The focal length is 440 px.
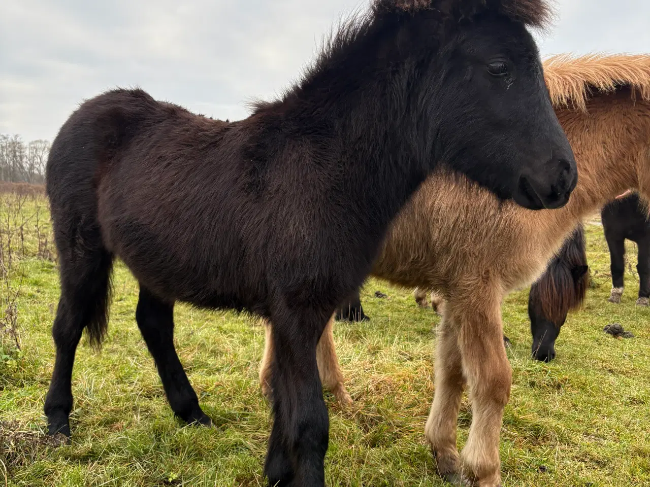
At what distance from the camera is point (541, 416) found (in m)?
3.35

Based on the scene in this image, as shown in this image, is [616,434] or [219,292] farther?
[616,434]

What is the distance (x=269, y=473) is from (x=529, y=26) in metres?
2.47

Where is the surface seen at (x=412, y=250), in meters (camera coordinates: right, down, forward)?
(0.58, 0.05, 2.89)

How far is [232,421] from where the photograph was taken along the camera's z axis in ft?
10.3

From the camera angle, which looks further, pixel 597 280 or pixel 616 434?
pixel 597 280

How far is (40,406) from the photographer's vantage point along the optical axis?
3066mm

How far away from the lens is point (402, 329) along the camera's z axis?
5586 millimetres

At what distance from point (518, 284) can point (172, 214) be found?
211 centimetres

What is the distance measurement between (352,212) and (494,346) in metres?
1.27

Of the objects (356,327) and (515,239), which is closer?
(515,239)

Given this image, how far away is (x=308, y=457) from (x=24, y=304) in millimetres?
5431

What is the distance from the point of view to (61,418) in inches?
111

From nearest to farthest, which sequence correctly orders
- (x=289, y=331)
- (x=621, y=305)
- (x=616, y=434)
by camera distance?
(x=289, y=331)
(x=616, y=434)
(x=621, y=305)

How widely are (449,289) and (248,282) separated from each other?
1.38 m

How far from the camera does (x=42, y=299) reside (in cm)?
616

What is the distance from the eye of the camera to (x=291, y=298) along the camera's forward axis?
6.17 feet

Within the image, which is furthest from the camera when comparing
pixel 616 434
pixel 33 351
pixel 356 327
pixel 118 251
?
pixel 356 327

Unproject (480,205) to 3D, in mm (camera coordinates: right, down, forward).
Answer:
(965, -238, 2703)

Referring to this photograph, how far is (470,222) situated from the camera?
2713mm

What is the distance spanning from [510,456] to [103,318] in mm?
2930

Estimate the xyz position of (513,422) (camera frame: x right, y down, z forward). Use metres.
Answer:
(1.38, 1.32, 3.21)

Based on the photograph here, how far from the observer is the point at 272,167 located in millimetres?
2043
